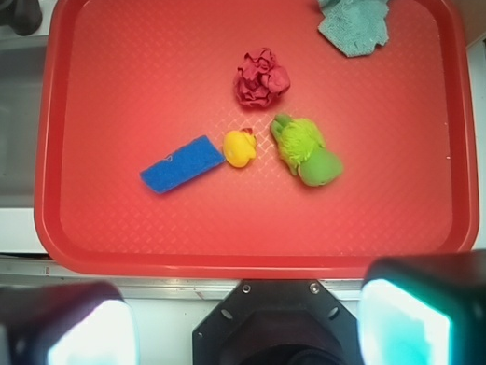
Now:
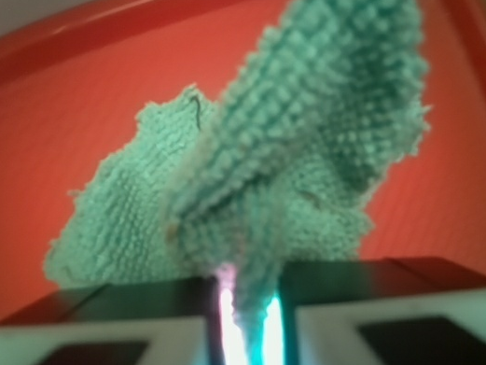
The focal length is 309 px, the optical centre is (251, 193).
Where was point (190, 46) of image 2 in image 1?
[274, 0]
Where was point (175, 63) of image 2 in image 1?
[262, 6]
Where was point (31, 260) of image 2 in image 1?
[143, 83]
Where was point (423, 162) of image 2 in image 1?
[390, 109]
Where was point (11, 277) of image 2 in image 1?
[127, 88]
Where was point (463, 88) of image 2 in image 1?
[433, 75]
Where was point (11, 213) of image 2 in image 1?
[142, 54]
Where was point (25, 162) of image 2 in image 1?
[160, 31]
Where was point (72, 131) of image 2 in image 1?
[192, 23]
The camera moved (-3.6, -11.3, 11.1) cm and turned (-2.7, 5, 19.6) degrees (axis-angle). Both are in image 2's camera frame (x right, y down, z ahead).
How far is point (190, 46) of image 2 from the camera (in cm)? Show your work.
Match in image 1: (274, 0)
Lens distortion: too large to triangulate
Depth by eye ≈ 18.2 cm
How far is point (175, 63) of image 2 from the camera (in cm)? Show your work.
Match in image 1: (262, 6)
Lens distortion: too large to triangulate
Depth by eye ≈ 18.0 cm
